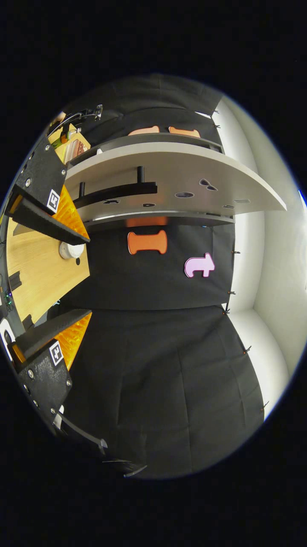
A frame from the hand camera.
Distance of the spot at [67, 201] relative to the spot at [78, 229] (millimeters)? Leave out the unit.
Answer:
36
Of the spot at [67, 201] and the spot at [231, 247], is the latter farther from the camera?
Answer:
yes
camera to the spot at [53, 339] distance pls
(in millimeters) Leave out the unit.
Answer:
63
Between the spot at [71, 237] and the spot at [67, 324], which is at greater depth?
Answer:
spot at [71, 237]
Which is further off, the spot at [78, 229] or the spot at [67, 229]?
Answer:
spot at [78, 229]
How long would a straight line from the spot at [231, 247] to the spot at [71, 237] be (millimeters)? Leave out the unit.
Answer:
1069
